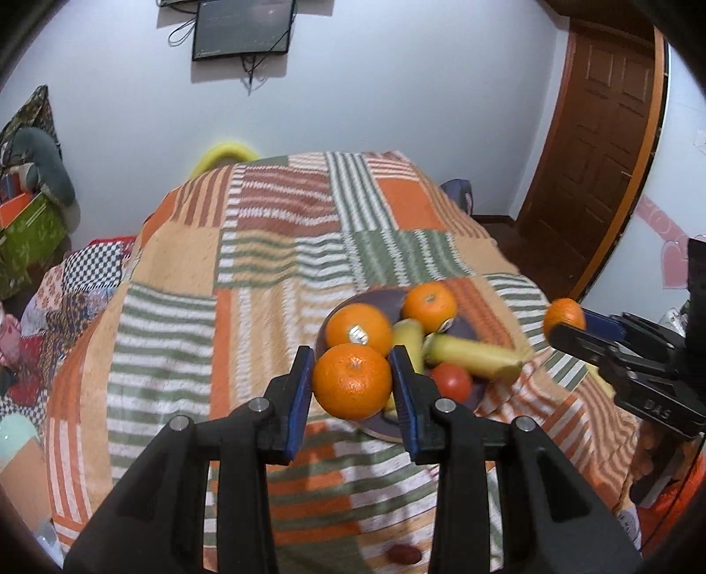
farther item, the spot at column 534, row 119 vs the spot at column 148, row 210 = the spot at column 534, row 119
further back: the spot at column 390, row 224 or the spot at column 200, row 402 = the spot at column 390, row 224
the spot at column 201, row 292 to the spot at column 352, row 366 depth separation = 21.5 cm
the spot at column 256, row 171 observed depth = 47.6 cm
